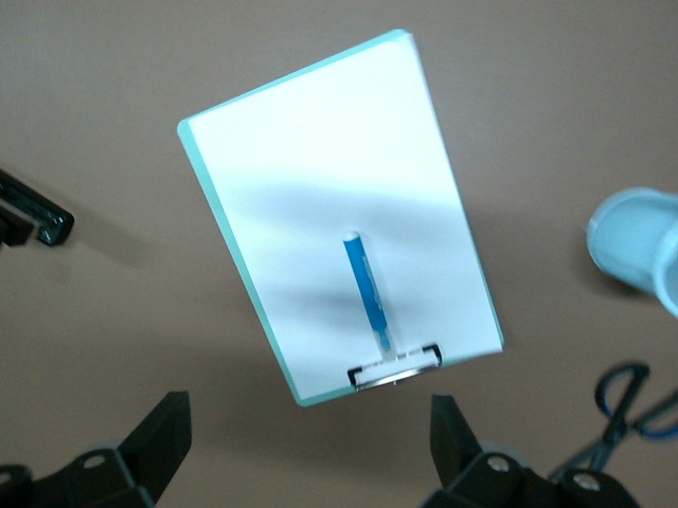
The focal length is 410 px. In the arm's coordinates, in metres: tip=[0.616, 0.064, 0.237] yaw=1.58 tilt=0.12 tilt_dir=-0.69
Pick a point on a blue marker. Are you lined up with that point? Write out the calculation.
Blue marker: at (352, 240)
Spot straight below the gripper: (346, 268)
Offset right in the picture ≈ 0.005 m
Offset up in the picture ≈ 0.028 m
Picture right, in the arm's axes = (cos(yaw), sin(yaw)) = (cos(1.58), sin(1.58)) = (-0.009, 1.000)
Picture up, in the arm's axes = (-sin(yaw), cos(yaw)) = (-1.000, -0.009)
Move = offset right × picture right + offset up × picture up = 0.005 × (-0.009, 1.000) + 0.028 × (-1.000, -0.009) = (-0.028, 0.005) m
Goal = tip + move = (0.616, 0.064) + (-0.028, 0.005) = (0.588, 0.069) m
Length of the move = √((-0.028)² + 0.005²) = 0.028 m
Lined up (within 0.02 m)? 0.028 ≥ 0.02, so no
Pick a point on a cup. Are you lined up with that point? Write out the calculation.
Cup: at (631, 233)
Spot straight below the gripper: (346, 268)
Offset right in the picture ≈ 0.224 m
Offset up in the picture ≈ 0.042 m
Picture right, in the arm's axes = (cos(yaw), sin(yaw)) = (cos(1.58), sin(1.58)) = (-0.009, 1.000)
Picture up, in the arm's axes = (-sin(yaw), cos(yaw)) = (-1.000, -0.009)
Move = offset right × picture right + offset up × picture up = 0.224 × (-0.009, 1.000) + 0.042 × (-1.000, -0.009) = (-0.044, 0.224) m
Goal = tip + move = (0.616, 0.064) + (-0.044, 0.224) = (0.572, 0.288) m
Length of the move = √((-0.044)² + 0.224²) = 0.228 m
Lined up (within 0.02 m)? 0.228 ≥ 0.02, so no
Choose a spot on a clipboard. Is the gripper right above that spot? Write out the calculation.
Clipboard: at (331, 150)
Spot straight below the gripper: (346, 268)
Offset right in the picture ≈ -0.013 m
Offset up in the picture ≈ 0.109 m
Picture right, in the arm's axes = (cos(yaw), sin(yaw)) = (cos(1.58), sin(1.58)) = (-0.009, 1.000)
Picture up, in the arm's axes = (-sin(yaw), cos(yaw)) = (-1.000, -0.009)
Move = offset right × picture right + offset up × picture up = -0.013 × (-0.009, 1.000) + 0.109 × (-1.000, -0.009) = (-0.109, -0.014) m
Goal = tip + move = (0.616, 0.064) + (-0.109, -0.014) = (0.507, 0.050) m
Length of the move = √((-0.109)² + (-0.014)²) = 0.110 m
Lined up (within 0.02 m)? 0.110 ≥ 0.02, so no
